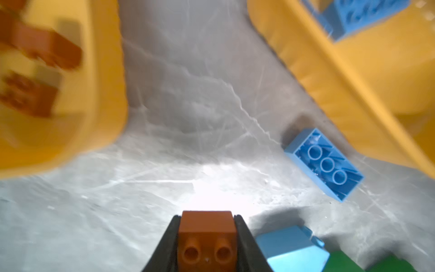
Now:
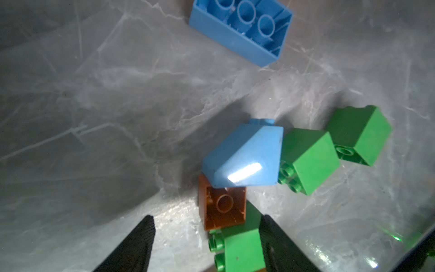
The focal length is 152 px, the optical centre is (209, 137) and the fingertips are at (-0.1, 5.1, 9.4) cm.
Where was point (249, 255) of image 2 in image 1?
out of view
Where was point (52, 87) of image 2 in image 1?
[195, 156]
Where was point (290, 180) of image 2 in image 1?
out of view
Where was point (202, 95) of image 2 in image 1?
[274, 193]
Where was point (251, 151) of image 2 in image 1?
[298, 259]
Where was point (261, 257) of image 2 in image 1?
out of view
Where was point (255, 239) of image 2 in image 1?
out of view
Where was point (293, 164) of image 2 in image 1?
out of view
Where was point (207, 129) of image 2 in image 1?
[268, 217]
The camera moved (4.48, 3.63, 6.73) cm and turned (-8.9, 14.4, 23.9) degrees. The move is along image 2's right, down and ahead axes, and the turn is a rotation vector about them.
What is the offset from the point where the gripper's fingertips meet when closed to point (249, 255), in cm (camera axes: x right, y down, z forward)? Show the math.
In image 1: out of view, so can't triangulate
Estimated depth: about 10.9 cm
Right of the camera: about 2.9 cm
Down from the camera: about 7.9 cm
Offset = (right, down, depth) - fingertips = (2.9, 7.9, 10.9) - (-0.1, 5.1, 9.4) = (3.0, 2.8, 1.5) cm
Between the fingers? no
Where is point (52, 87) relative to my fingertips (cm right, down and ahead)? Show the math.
In image 1: (195, 156)
Lens distortion: small
With the camera's turn undone = (195, 156) rotated by (8.9, -14.4, -23.9) degrees = (161, 146)
Disparity in x = 161 - 52 = 109 px
Pixels from centre = 161 - 209 = -48 px
Depth = (focal length * move right - pixels from centre * move ahead) / disparity = (152 * 4.48 - (-48) * 6.73) / 109 = (680.96 - (-323.04)) / 109 = 1004 / 109 = 9.2 cm
Right of the camera: about -9.5 cm
Down from the camera: about -2.8 cm
Offset = (right, down, depth) - fingertips = (-9.5, -2.8, 9.2) - (-0.1, 5.1, 9.4) = (-9.4, -7.9, -0.2) cm
Between the fingers? no
